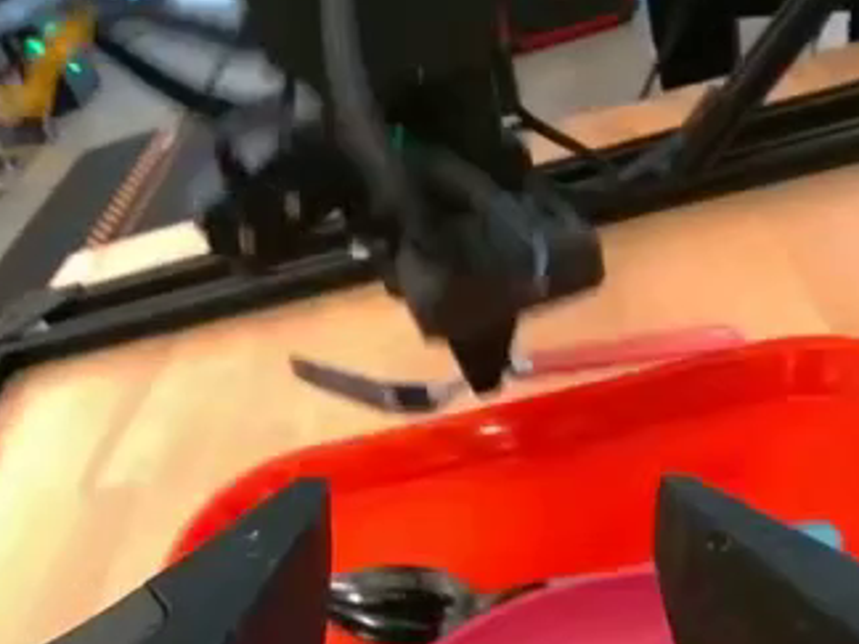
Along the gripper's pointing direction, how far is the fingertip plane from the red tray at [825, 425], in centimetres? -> 24.7cm
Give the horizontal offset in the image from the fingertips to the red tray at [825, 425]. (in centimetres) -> right 16.9cm
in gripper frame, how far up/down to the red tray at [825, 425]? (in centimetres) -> down 9.0cm
